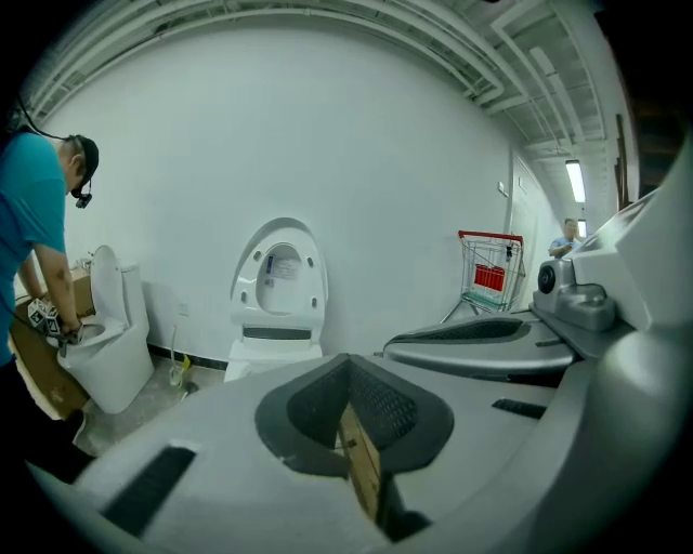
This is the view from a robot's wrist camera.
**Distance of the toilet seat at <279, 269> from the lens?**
0.733 m.

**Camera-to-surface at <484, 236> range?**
0.894 m.

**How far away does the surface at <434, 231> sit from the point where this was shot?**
1.001 m.

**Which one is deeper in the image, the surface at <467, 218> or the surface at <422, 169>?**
The surface at <467, 218>.

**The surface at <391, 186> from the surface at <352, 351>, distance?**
1.062 m.

